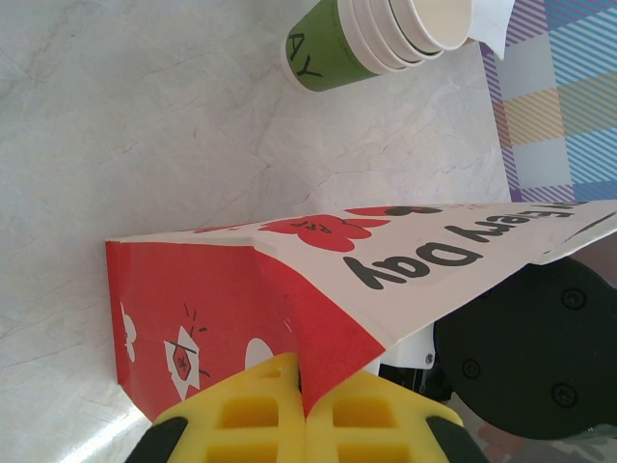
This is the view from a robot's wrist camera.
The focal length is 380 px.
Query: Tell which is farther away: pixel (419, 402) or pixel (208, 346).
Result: pixel (208, 346)
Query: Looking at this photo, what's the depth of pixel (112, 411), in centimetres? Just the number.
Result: 27
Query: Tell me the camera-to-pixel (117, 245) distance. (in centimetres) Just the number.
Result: 25
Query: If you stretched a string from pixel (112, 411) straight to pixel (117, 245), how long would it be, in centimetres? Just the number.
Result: 13
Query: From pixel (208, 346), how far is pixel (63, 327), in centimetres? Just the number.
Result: 17
